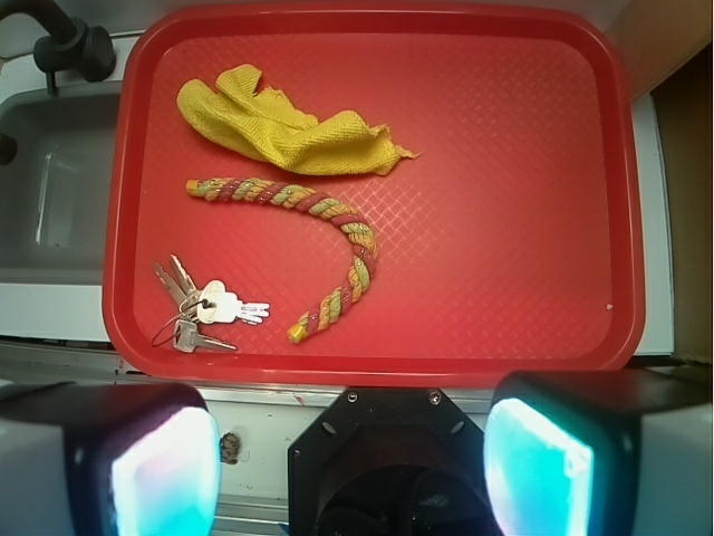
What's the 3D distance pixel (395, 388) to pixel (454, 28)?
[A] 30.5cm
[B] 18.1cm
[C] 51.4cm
[A] 30.5cm
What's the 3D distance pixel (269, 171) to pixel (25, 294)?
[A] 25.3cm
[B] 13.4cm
[A] 25.3cm
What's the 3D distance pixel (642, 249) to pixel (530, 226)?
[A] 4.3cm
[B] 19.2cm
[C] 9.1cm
[C] 9.1cm
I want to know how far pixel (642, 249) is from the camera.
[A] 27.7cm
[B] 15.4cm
[A] 27.7cm
